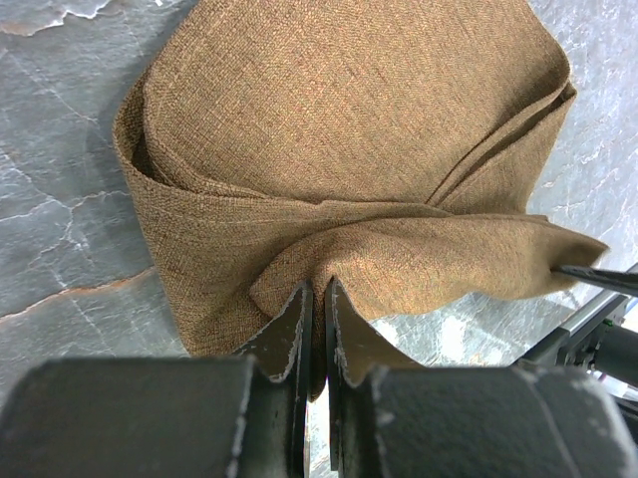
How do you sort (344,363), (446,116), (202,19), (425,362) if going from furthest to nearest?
1. (425,362)
2. (446,116)
3. (202,19)
4. (344,363)

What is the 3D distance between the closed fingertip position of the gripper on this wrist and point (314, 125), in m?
0.068

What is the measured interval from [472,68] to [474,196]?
0.234 ft

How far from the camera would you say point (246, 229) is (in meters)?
0.147

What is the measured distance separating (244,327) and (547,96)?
0.745 ft

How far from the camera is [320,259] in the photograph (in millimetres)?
155

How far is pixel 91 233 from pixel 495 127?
0.715 feet

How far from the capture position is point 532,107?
23.4 centimetres

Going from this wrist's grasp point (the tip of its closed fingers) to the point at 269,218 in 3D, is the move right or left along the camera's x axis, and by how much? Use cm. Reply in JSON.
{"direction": "left", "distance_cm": 2.0}

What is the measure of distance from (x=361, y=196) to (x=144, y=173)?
3.88 inches

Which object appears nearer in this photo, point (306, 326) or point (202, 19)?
point (306, 326)

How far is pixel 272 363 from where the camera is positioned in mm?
74

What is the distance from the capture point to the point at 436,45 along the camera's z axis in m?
0.188

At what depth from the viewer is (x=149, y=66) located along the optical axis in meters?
0.116

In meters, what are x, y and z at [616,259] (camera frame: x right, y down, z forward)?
(0.366, 0.023, 0.484)

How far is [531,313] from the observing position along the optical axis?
1.174 ft

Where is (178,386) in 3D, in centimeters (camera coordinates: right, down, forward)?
(-1.2, 1.2, 3.3)

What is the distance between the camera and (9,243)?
0.107 meters

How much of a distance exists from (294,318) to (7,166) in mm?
86

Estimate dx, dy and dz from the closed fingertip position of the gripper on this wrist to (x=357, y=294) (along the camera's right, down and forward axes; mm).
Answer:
(15, 4, 14)

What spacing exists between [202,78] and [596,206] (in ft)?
1.340

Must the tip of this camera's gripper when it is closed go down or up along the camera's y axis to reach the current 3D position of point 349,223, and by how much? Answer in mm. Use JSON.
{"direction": "up", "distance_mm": 26}

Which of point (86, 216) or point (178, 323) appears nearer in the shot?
point (86, 216)

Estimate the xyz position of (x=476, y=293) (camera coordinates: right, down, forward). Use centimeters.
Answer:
(10.9, 3.8, 28.0)

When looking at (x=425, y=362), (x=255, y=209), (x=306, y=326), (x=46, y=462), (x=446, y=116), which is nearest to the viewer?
(x=46, y=462)

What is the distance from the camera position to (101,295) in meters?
0.125

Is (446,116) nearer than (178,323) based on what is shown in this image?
No
